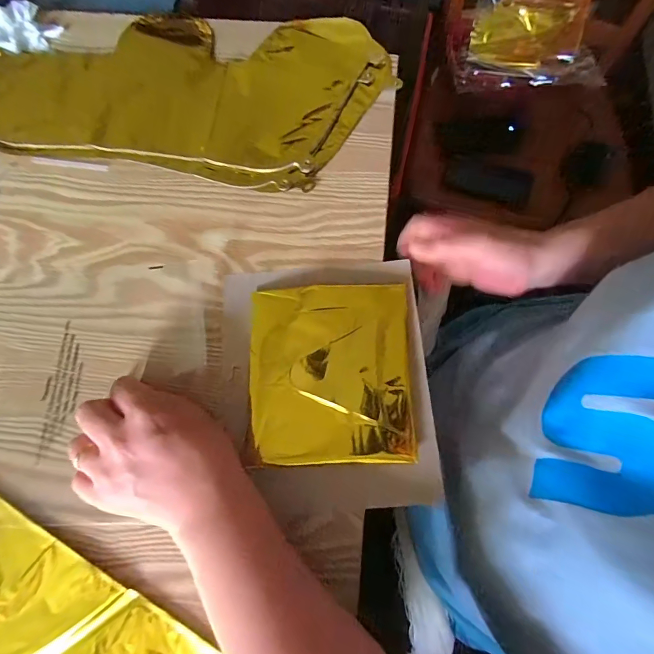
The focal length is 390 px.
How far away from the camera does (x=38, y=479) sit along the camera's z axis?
0.30 metres

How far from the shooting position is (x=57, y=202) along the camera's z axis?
0.37 metres

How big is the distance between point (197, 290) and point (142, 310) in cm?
5.0

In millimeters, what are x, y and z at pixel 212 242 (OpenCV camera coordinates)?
(-106, -78, 350)

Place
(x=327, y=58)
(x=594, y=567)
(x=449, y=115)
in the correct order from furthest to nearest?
(x=449, y=115)
(x=327, y=58)
(x=594, y=567)

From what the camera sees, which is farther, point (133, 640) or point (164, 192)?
point (164, 192)

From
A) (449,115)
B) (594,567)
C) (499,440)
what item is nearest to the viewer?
(594,567)

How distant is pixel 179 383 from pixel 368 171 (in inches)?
10.11

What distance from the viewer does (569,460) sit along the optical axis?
7.67 inches

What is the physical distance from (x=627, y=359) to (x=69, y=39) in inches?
23.94

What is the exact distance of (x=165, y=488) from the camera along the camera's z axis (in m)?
0.24

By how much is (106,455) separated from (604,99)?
3.096 feet

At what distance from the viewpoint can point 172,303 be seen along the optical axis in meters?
0.34

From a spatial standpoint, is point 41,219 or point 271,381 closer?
point 271,381

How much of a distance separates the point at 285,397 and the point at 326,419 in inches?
1.39

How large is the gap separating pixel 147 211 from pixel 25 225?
4.64 inches

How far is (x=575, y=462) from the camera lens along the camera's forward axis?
0.632 ft

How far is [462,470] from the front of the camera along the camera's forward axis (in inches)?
12.47

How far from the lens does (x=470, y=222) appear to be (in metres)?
0.33

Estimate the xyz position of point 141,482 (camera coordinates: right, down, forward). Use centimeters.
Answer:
(-11.5, 9.5, 24.3)

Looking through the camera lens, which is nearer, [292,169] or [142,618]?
[142,618]

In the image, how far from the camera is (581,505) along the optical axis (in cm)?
18.0

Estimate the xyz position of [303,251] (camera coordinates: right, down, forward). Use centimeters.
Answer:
(-2.2, -6.9, 34.5)
